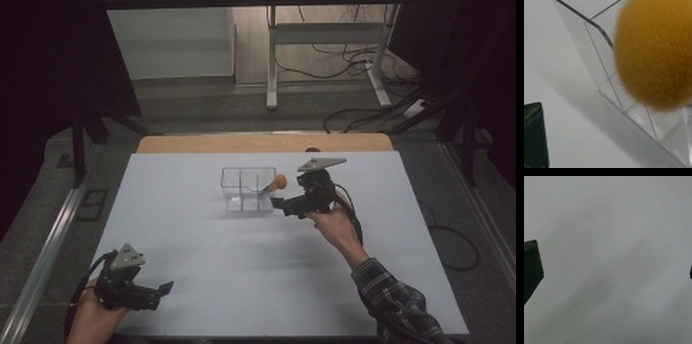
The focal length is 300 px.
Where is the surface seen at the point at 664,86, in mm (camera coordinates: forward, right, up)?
(73, 14, -1)

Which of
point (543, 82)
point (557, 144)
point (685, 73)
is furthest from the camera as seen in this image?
point (543, 82)

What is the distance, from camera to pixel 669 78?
72 mm

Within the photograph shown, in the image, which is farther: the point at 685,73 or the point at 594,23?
the point at 594,23

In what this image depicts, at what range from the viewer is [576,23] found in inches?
7.55

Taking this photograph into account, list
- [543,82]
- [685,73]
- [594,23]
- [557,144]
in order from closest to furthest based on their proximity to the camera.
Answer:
[685,73] < [594,23] < [557,144] < [543,82]

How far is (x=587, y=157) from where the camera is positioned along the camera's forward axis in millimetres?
230

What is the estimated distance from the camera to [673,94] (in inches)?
2.91

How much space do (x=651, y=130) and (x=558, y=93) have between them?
102 millimetres

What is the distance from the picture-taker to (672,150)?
8.17 inches

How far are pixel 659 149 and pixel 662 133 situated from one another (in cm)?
2.0

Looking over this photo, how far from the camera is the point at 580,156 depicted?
233mm

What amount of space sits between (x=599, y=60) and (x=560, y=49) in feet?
0.431

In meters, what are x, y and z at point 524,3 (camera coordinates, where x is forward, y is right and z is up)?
(0.403, -0.102, 0.101)

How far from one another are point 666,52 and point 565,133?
19.4cm

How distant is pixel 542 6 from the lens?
390 mm

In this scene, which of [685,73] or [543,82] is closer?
[685,73]

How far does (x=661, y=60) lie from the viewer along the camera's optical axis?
7.1 centimetres

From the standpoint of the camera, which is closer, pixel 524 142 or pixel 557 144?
pixel 524 142

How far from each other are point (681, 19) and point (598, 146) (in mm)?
177

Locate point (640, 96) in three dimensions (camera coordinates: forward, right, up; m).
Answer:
(0.079, 0.009, -0.003)

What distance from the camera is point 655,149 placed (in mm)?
216
